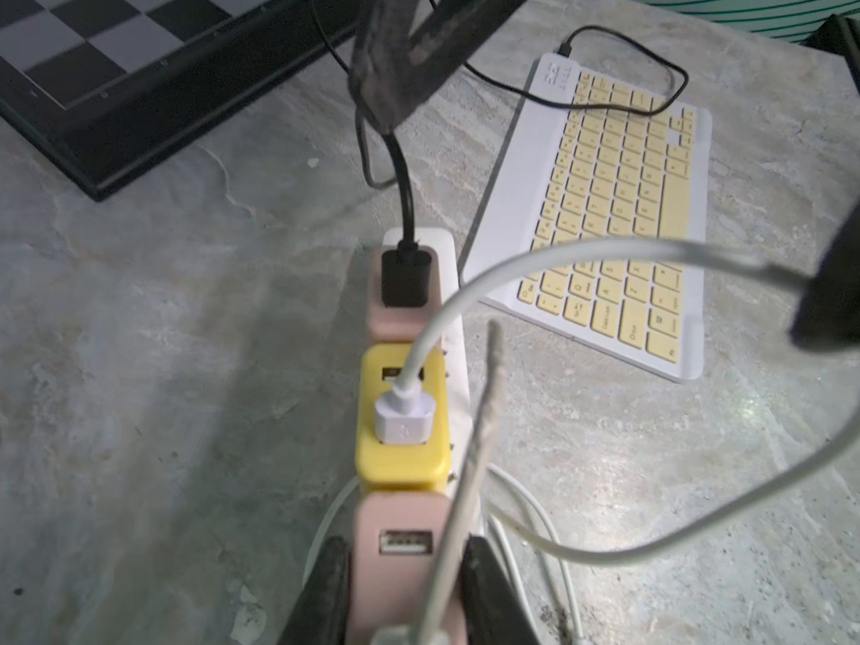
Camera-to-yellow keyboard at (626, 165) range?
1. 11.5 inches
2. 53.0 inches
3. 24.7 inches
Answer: 1
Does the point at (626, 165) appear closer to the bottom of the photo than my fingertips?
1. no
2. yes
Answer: 1
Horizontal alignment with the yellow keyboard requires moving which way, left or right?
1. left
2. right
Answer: 2
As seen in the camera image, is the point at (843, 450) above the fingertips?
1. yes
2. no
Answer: 1
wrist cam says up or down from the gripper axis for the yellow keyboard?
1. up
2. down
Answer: 1
